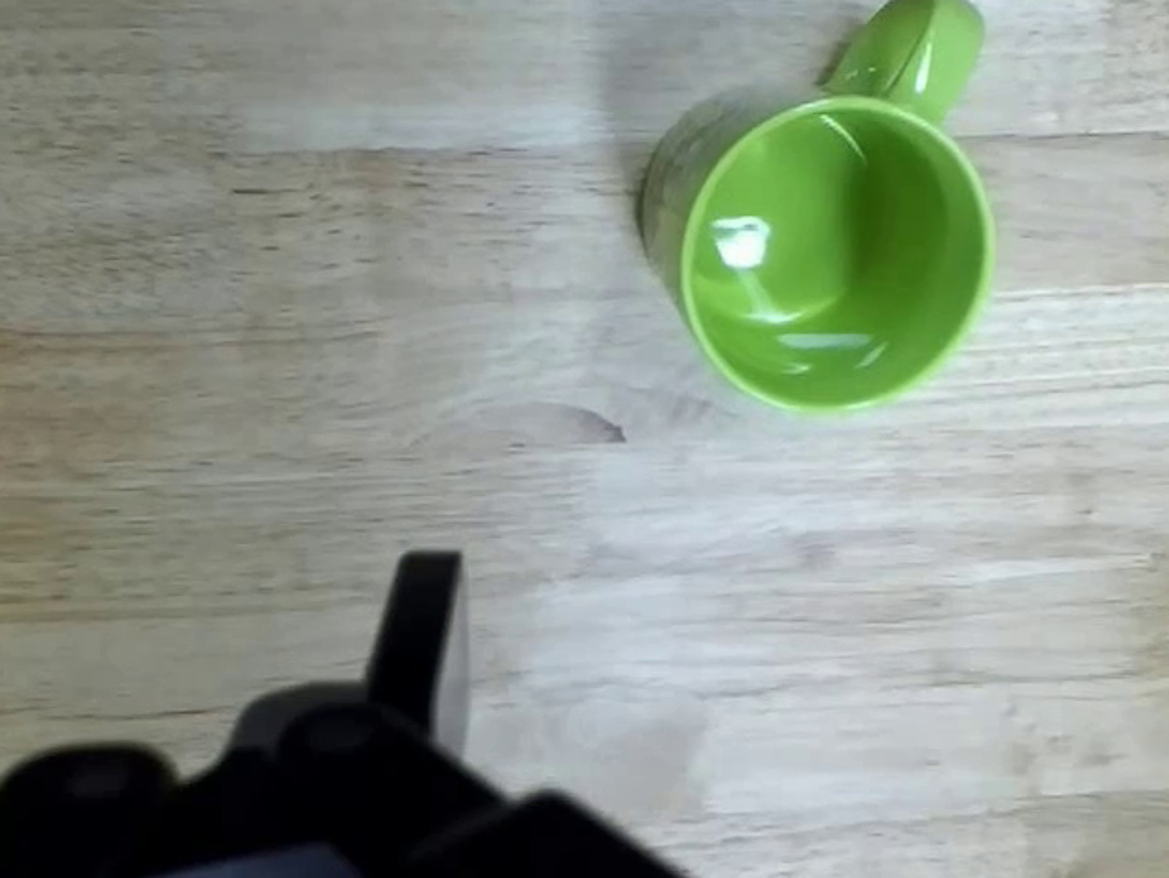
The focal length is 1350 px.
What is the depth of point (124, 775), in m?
0.107
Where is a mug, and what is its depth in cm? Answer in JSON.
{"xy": [843, 253], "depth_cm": 44.8}
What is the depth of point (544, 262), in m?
0.452
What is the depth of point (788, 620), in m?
0.499
